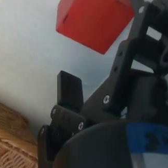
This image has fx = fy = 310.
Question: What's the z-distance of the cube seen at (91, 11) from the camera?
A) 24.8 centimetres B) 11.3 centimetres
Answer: A)

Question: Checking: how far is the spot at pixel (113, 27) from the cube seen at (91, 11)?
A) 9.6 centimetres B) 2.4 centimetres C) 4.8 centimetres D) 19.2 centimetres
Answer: B)

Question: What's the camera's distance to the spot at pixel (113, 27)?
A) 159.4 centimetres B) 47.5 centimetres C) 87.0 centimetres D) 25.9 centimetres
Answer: D)

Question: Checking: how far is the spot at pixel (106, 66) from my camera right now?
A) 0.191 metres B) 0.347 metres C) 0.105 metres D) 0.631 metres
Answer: B)

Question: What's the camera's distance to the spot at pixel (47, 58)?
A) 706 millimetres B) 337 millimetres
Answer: B)

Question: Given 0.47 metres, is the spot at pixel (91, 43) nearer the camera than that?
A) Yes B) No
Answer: A)

